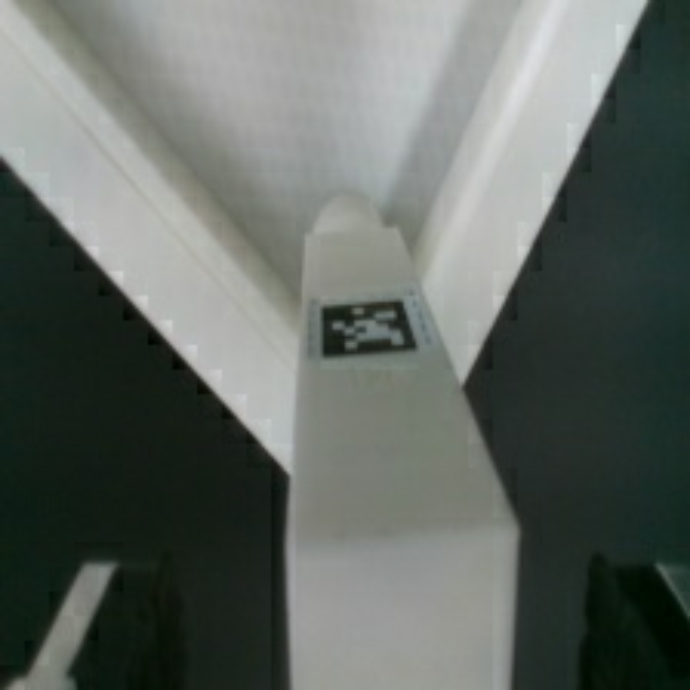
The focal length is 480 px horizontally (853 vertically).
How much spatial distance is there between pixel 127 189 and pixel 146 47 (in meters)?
0.038

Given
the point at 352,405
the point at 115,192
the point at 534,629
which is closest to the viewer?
the point at 352,405

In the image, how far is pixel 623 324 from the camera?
0.211 metres

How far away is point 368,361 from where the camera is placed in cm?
10.0

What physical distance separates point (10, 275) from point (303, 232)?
115mm

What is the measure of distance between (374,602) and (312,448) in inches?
0.74

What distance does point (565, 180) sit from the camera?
0.198 metres

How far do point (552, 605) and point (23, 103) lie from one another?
24.5cm

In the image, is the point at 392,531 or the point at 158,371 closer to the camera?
the point at 392,531

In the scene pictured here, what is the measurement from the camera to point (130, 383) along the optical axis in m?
0.203

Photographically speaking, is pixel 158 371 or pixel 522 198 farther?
pixel 158 371

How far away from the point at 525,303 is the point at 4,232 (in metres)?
0.209

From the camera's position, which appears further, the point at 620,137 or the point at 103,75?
the point at 620,137

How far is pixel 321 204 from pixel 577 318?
0.113 m

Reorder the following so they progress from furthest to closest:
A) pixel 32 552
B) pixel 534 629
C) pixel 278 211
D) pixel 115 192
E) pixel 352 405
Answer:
1. pixel 534 629
2. pixel 32 552
3. pixel 278 211
4. pixel 115 192
5. pixel 352 405

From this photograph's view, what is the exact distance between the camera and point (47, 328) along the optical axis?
0.197 meters

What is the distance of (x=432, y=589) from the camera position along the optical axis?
0.068m

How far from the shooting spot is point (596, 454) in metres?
0.222

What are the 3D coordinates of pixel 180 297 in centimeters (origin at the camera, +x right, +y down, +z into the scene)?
(-5.8, -0.8, 16.8)

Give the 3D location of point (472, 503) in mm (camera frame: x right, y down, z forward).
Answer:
(18, 13, 70)

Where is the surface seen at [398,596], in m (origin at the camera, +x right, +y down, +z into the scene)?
(0.007, 0.020, 0.068)

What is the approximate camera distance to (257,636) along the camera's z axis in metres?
0.229

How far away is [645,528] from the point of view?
231 millimetres
